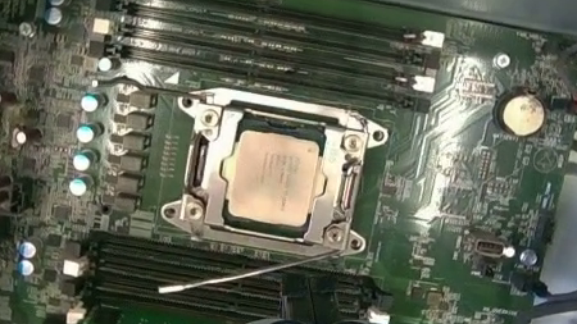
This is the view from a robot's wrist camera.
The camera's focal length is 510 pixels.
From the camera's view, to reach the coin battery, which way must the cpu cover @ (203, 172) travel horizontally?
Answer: right
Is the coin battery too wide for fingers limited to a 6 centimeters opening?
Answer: no
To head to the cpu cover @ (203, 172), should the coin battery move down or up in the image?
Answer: down
